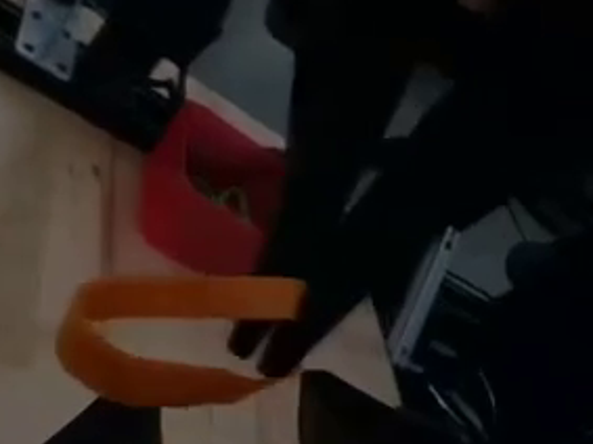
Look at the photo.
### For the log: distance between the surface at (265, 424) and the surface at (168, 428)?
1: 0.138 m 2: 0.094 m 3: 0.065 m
2

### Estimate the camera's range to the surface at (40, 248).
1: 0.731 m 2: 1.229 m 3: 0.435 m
3

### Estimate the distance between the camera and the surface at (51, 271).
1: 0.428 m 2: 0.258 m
1

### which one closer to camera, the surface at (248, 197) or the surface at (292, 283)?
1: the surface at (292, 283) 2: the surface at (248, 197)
1

